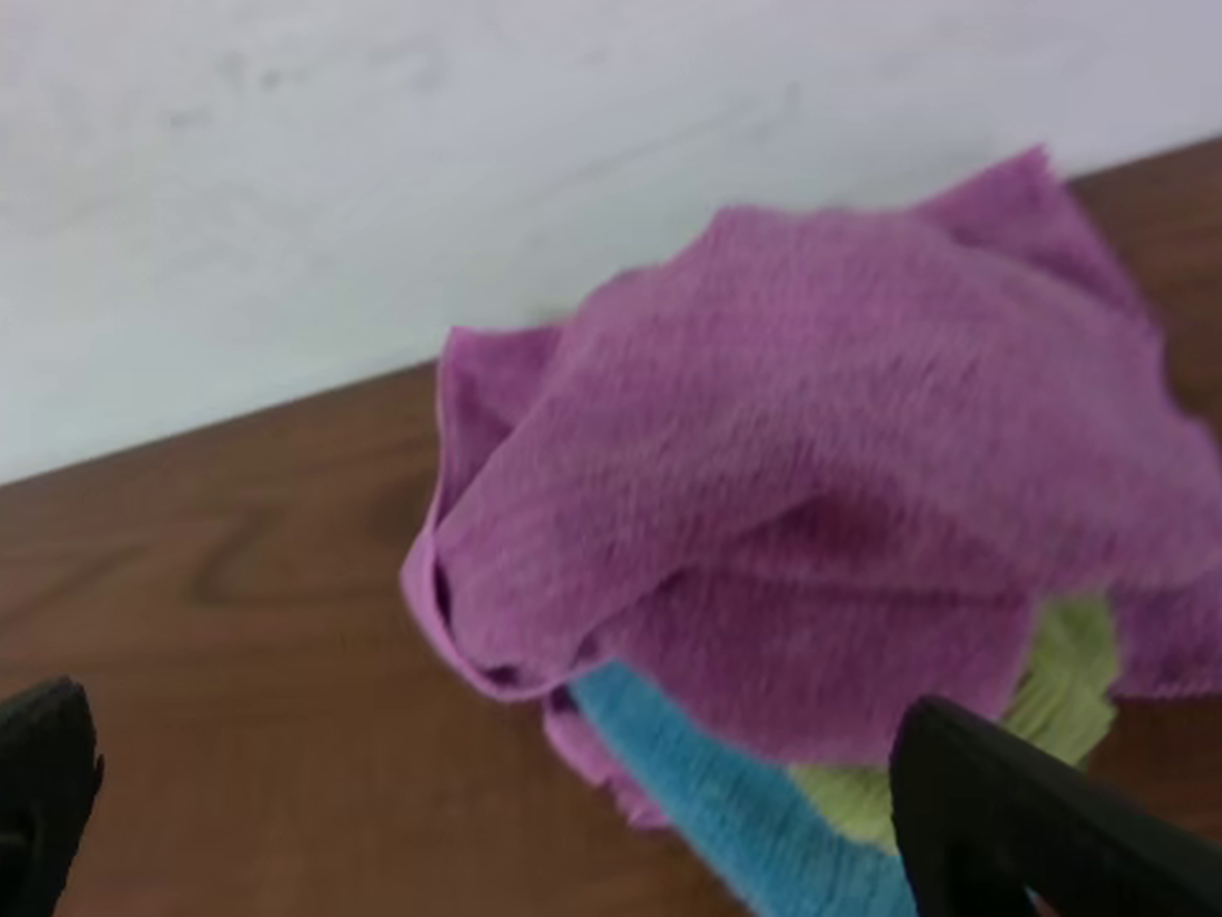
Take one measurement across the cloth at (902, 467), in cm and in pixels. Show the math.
True span ~ 22.8 cm
Edges: (408, 557), (1183, 417)
Span in pixels = sqrt((1183 - 408)**2 + (557 - 417)**2) = 788 px
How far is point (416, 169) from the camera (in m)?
0.35
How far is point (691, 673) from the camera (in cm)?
19.7
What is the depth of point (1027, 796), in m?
0.07
